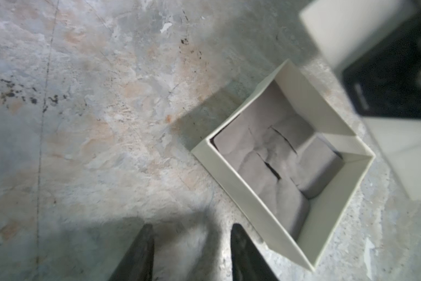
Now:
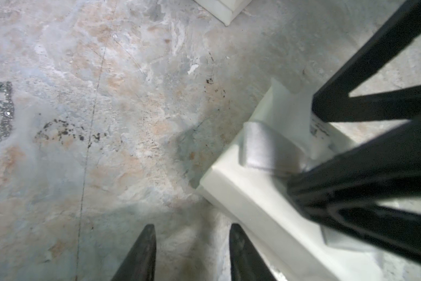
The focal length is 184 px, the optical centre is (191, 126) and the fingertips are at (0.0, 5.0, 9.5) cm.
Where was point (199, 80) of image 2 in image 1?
[173, 40]
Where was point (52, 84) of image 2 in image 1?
out of view
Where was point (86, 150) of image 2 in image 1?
[41, 114]
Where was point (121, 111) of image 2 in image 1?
[83, 70]
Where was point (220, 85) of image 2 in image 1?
[196, 47]
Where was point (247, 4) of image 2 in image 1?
out of view
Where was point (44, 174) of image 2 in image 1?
out of view
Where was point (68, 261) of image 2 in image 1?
[26, 241]
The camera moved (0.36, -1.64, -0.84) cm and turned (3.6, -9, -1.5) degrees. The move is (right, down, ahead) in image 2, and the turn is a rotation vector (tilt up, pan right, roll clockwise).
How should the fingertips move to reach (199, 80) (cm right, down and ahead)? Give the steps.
In image 1: (173, 40)
Lens distortion: small
Without the rotation = (173, 40) rotated by (-3.6, 9, 1.5) degrees = (204, 54)
Parallax in y = 54 − 80 = -26 px
Pixels from centre = 54 − 126 = -72 px
Depth = (focal length × move down − pixels from centre × move ahead) ÷ parallax = (184 × (-1.64) − (-72) × (-0.84)) ÷ (-26) = (-301.76 − 60.48) ÷ (-26) = -362.24 ÷ (-26) = 13.9 cm
Right of the camera ≈ 0.6 cm
Down from the camera ≈ -3.2 cm
From the fingertips = (right, down, depth) − fingertips = (0.6, -3.2, 13.9) − (0.0, 5.0, 9.5) = (0.6, -8.2, 4.4) cm
Between the fingers? no
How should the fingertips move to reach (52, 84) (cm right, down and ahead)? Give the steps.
In image 1: out of view, so can't triangulate
Depth by eye ≈ 13.7 cm
Right of the camera ≈ -10.4 cm
Down from the camera ≈ -2.9 cm
From the fingertips = (right, down, depth) − fingertips = (-10.4, -2.9, 13.7) − (0.0, 5.0, 9.5) = (-10.4, -7.9, 4.2) cm
Between the fingers? no
